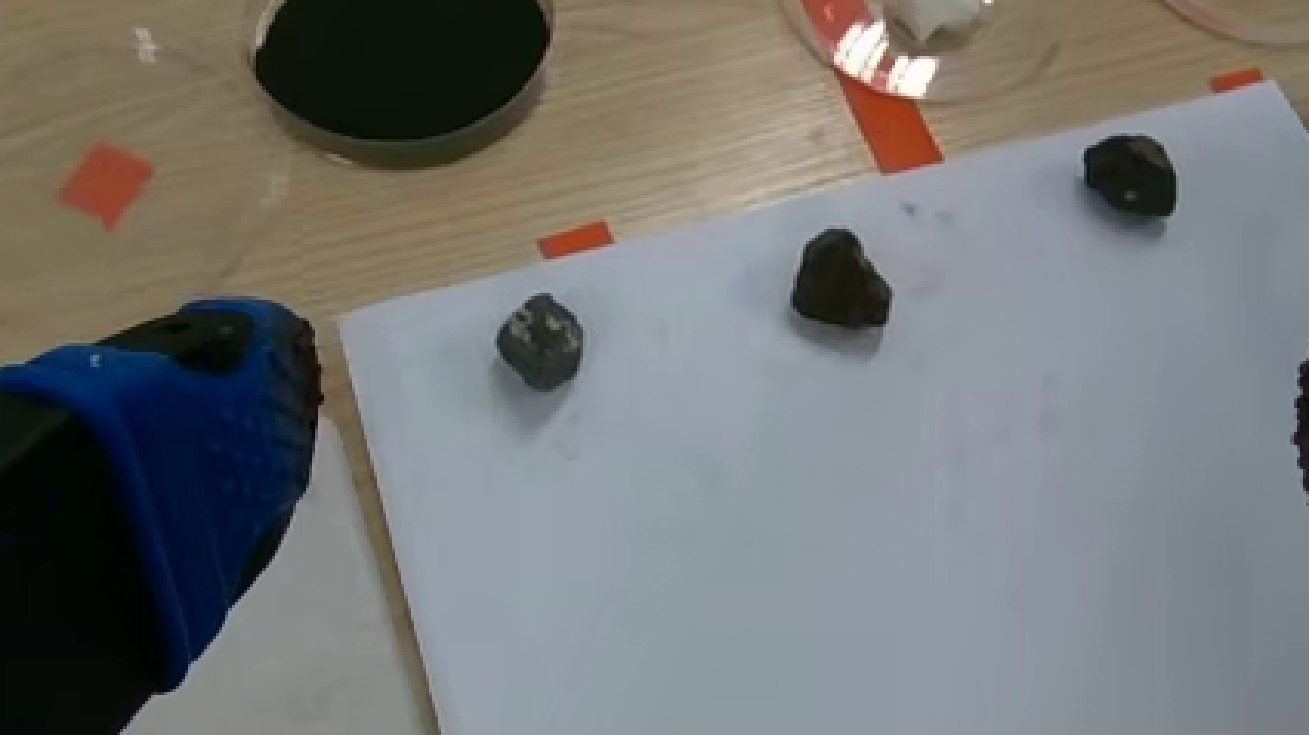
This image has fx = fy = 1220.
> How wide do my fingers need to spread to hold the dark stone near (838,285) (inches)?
around 0.9 inches
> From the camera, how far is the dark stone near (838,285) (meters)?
around 0.319 meters
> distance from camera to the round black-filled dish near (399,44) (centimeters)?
around 35.3 centimeters
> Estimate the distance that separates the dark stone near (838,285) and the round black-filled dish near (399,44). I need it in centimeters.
around 14.8 centimeters
